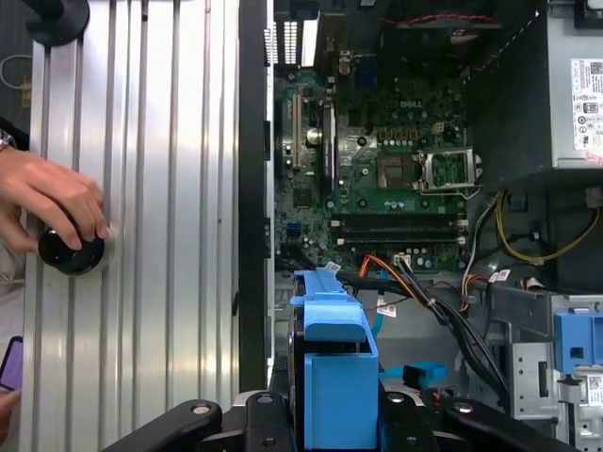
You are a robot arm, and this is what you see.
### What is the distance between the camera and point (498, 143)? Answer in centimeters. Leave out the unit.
38.9

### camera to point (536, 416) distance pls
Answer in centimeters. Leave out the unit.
29.1

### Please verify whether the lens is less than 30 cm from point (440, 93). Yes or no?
No.

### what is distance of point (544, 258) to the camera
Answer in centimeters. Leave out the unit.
39.8

